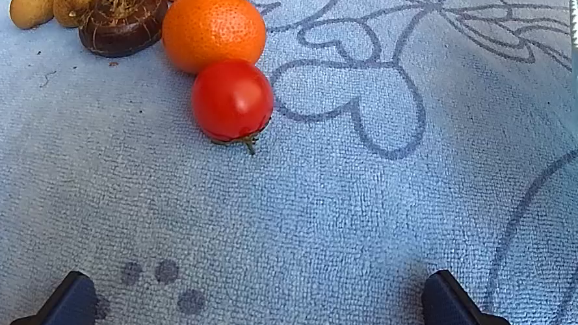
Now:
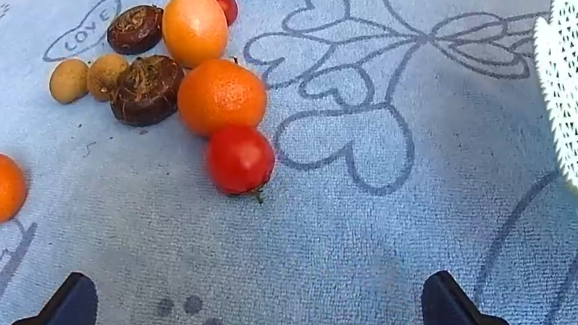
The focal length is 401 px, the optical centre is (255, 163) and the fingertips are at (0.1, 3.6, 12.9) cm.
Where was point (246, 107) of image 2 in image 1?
[246, 41]
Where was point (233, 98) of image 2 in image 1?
[233, 29]
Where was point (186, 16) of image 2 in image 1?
out of view
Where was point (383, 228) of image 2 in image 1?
[395, 197]
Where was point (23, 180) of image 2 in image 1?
out of view
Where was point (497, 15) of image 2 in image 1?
out of view
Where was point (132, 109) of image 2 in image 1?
[105, 35]
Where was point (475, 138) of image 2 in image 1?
[486, 113]
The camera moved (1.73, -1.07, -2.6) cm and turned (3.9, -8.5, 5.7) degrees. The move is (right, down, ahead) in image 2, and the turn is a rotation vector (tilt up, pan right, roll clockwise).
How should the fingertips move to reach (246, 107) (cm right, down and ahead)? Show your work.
In image 1: (246, 41)
Lens distortion: small
Without the rotation = (246, 41) rotated by (-3.9, 8.5, -5.7) degrees = (295, 68)
Shift in x = 295 − 246 = 49 px
Pixels from centre = 295 − 255 = 40 px
Depth = (focal length × move right − pixels from centre × move ahead) ÷ shift = (401 × 1.73 − 40 × (-2.6)) ÷ 49 = (693.73 − (-104)) ÷ 49 = 797.73 ÷ 49 = 16.3 cm
Right of the camera = (x − centre x) × depth ÷ focal length = (246 − 255) × 16.3 ÷ 401 = -0.4 cm
Down from the camera = (y − centre y) × depth ÷ focal length = (107 − 163) × 16.3 ÷ 401 = -2.3 cm
From the fingertips = (right, down, depth) − fingertips = (-0.4, -2.3, 16.3) − (0.1, 3.6, 12.9) = (-0.5, -5.9, 3.4) cm
Between the fingers? no
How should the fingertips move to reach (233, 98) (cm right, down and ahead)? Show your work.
In image 1: (233, 29)
Lens distortion: small
Without the rotation = (233, 29) rotated by (-3.9, 8.5, -5.7) degrees = (281, 58)
Shift in x = 281 − 233 = 48 px
Pixels from centre = 281 − 255 = 26 px
Depth = (focal length × move right − pixels from centre × move ahead) ÷ shift = (401 × 1.73 − 26 × (-2.6)) ÷ 48 = (693.73 − (-67.6)) ÷ 48 = 761.33 ÷ 48 = 15.9 cm
Right of the camera = (x − centre x) × depth ÷ focal length = (233 − 255) × 15.9 ÷ 401 = -0.9 cm
Down from the camera = (y − centre y) × depth ÷ focal length = (98 − 163) × 15.9 ÷ 401 = -2.6 cm
From the fingertips = (right, down, depth) − fingertips = (-0.9, -2.6, 15.9) − (0.1, 3.6, 12.9) = (-1.0, -6.2, 3.0) cm
Between the fingers? no
